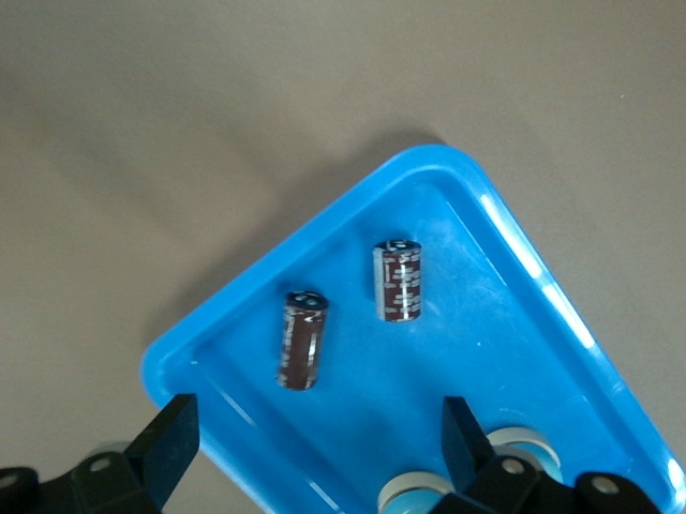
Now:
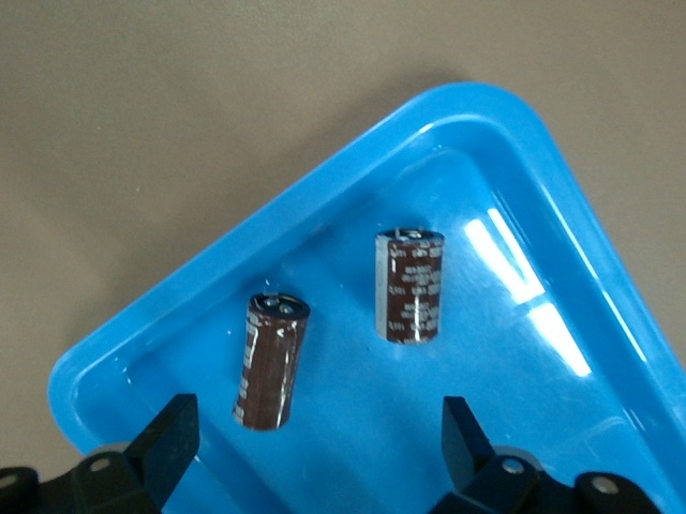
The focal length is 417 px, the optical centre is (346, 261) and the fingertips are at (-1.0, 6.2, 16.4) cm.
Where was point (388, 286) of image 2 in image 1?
[384, 283]
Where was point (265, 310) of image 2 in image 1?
[297, 303]
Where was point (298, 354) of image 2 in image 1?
[321, 334]
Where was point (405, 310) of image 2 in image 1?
[396, 298]
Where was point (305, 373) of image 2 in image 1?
[327, 347]
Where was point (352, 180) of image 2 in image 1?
[354, 212]
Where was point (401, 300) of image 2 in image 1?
[393, 292]
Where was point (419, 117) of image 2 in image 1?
[398, 168]
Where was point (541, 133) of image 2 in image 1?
[482, 176]
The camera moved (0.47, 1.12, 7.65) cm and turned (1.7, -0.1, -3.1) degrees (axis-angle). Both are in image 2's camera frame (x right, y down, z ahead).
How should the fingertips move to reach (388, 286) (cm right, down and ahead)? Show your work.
Same point in image 1: (384, 283)
Lens distortion: small
Without the rotation = (384, 283) rotated by (-1.7, 0.1, 3.1) degrees = (383, 297)
Disparity in y = 297 − 286 = 11 px
Pixels from centre = 297 − 261 = 36 px
Depth = (focal length × move down − pixels from centre × move ahead) / disparity = (417 × 1.12 − 36 × 7.65) / 11 = (467.04 − 275.4) / 11 = 191.64 / 11 = 17.4 cm
Right of the camera = (x − centre x) × depth / focal length = (388 − 346) × 17.4 / 417 = 1.8 cm
Down from the camera = (y − centre y) × depth / focal length = (286 − 261) × 17.4 / 417 = 1.0 cm
From the fingertips = (right, down, depth) − fingertips = (1.8, 1.0, 17.4) − (-1.0, 6.2, 16.4) = (2.8, -5.2, 1.0) cm
Between the fingers? no
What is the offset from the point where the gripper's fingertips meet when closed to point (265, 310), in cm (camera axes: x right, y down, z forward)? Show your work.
Same point in image 1: (297, 303)
Lens distortion: small
Without the rotation = (297, 303) rotated by (-1.7, 0.1, 3.1) degrees = (295, 313)
Disparity in x = 295 − 265 = 30 px
Pixels from centre = 295 − 346 = -51 px
Depth = (focal length × move right − pixels from centre × move ahead) / disparity = (417 × 0.47 − (-51) × 7.65) / 30 = (195.99 − (-390.15)) / 30 = 586.14 / 30 = 19.5 cm
Right of the camera = (x − centre x) × depth / focal length = (265 − 346) × 19.5 / 417 = -3.8 cm
Down from the camera = (y − centre y) × depth / focal length = (310 − 261) × 19.5 / 417 = 2.3 cm
From the fingertips = (right, down, depth) − fingertips = (-3.8, 2.3, 19.5) − (-1.0, 6.2, 16.4) = (-2.8, -3.9, 3.1) cm
Between the fingers? no
